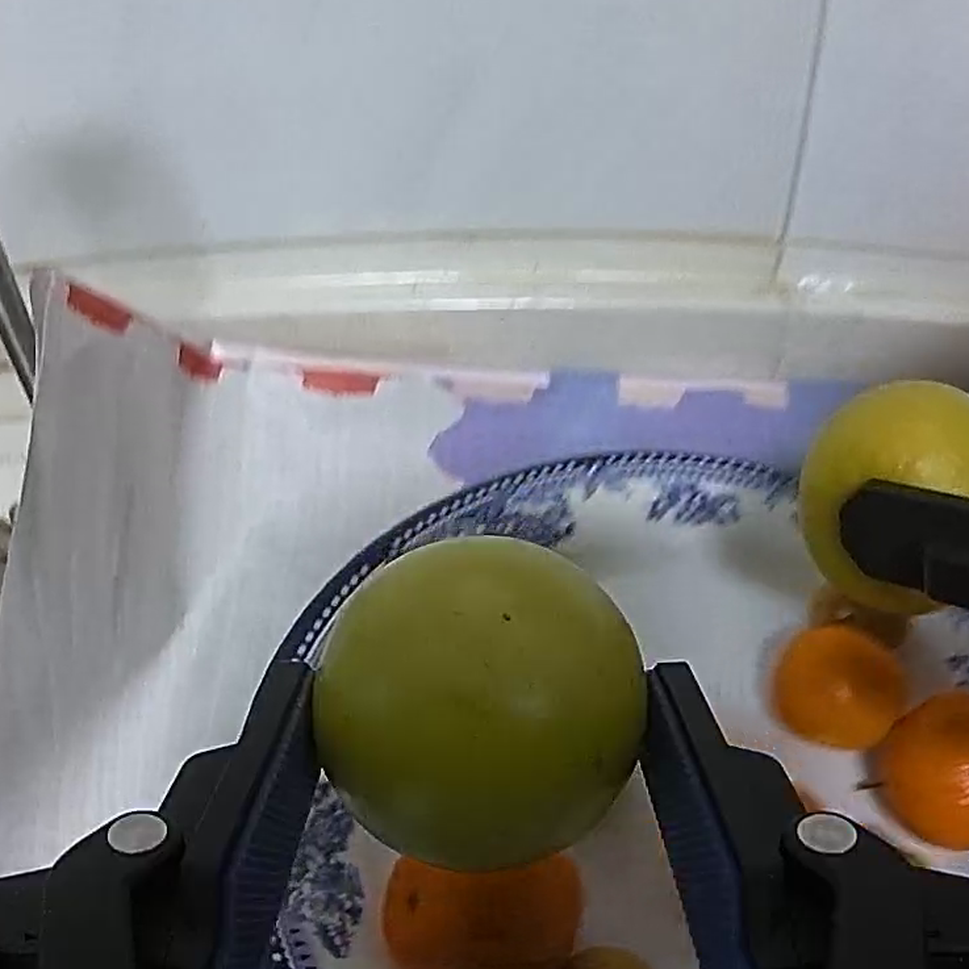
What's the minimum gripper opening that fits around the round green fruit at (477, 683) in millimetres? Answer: 45
